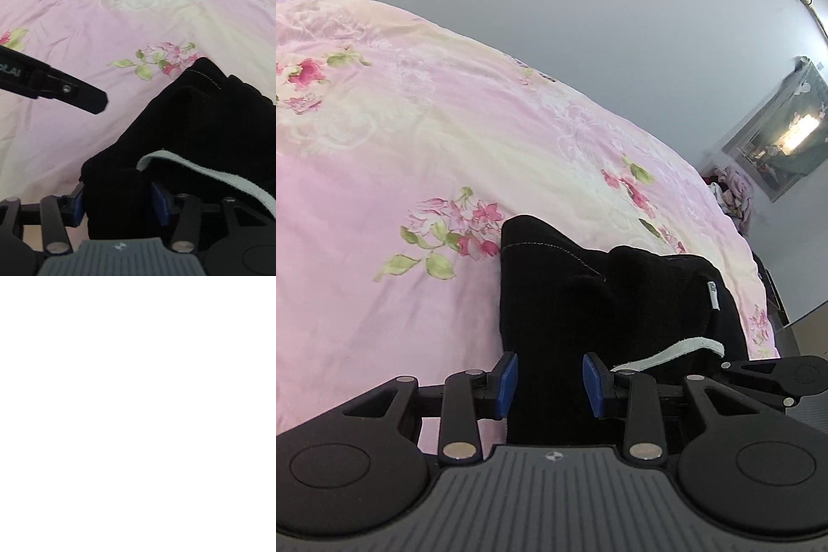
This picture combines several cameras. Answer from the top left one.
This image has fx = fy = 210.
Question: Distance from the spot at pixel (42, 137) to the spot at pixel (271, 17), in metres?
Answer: About 0.528 metres.

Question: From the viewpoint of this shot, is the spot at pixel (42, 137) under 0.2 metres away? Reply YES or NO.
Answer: NO.

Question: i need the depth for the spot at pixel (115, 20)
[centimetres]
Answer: About 34.5 centimetres.

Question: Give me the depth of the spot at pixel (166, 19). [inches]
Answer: About 13.3 inches.

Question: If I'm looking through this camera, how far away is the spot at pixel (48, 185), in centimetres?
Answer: About 21.6 centimetres.

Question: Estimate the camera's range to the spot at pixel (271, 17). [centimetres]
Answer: About 35.8 centimetres.

